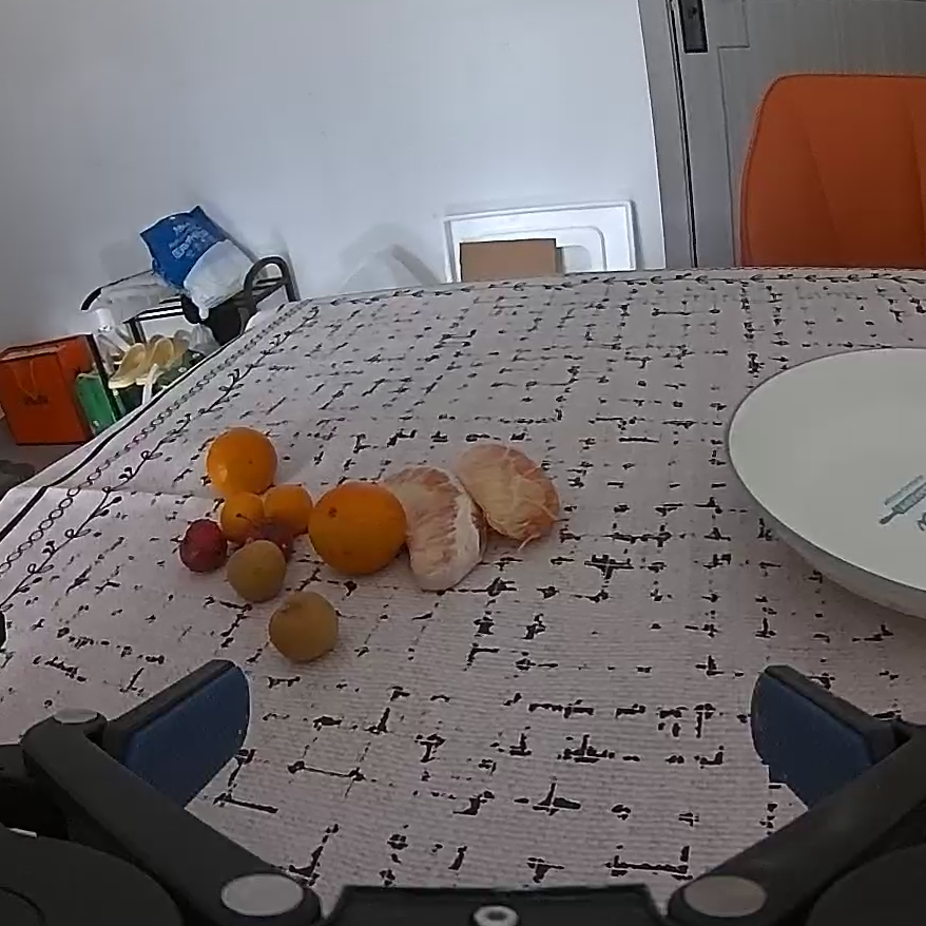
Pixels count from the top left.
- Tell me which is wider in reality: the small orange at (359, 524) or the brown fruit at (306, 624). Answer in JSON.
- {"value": "small orange"}
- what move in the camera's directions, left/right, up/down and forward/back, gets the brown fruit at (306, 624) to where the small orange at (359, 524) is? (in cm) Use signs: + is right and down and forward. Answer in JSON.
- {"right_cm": 1.5, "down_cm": -3.7, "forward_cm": 3.7}
